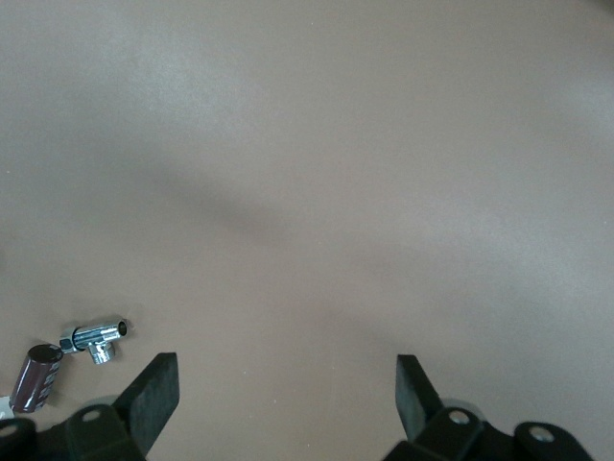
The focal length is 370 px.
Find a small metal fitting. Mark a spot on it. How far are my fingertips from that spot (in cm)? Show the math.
Where the fingertips would meet: at (286, 375), depth: about 16.4 cm
Small metal fitting: at (94, 338), depth: about 35.4 cm
Ahead = object depth - fingertip depth = 35.4 - 16.4 = 19.0 cm
Right of the fingertips: about -19.6 cm
Down from the fingertips: about 3.7 cm
Distance = sqrt(ahead^2 + right^2 + down^2) = sqrt(19.0^2 + (-19.6)^2 + 3.7^2) = 27.5 cm
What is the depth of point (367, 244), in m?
0.34
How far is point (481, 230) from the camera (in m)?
0.34
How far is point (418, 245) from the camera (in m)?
0.34
